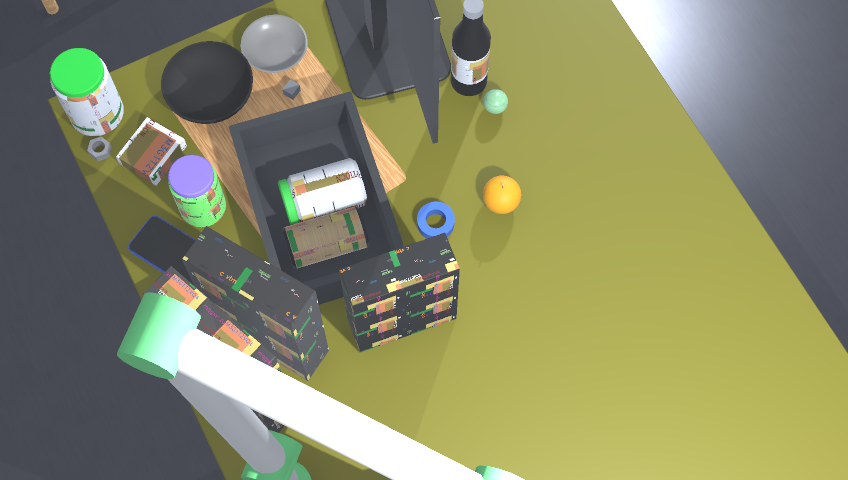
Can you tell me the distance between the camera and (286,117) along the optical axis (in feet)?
6.831

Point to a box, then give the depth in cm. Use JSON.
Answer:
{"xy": [401, 292], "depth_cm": 183.8}

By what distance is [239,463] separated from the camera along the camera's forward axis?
1953 millimetres

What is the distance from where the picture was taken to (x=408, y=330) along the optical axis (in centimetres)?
200.3

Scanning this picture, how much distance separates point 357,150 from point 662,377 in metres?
0.599

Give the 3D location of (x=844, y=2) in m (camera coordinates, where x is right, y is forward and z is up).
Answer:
(0.976, 3.087, 0.551)

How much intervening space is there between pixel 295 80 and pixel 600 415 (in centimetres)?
73.8

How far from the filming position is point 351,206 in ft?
6.748

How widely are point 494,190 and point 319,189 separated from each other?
0.270 meters

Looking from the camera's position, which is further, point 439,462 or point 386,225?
point 386,225

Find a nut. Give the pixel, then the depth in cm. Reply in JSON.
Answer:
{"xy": [97, 143], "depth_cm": 213.9}

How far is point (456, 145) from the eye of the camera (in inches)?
84.53

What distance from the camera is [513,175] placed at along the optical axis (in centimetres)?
212.7

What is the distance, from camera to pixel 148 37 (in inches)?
120.25

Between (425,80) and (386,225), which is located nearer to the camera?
(425,80)

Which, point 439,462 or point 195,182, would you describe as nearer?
point 439,462

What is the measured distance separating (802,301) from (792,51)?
1.152 meters

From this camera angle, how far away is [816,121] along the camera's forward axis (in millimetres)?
2971

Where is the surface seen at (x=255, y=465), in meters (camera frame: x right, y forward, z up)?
(-0.213, 1.685, -0.286)
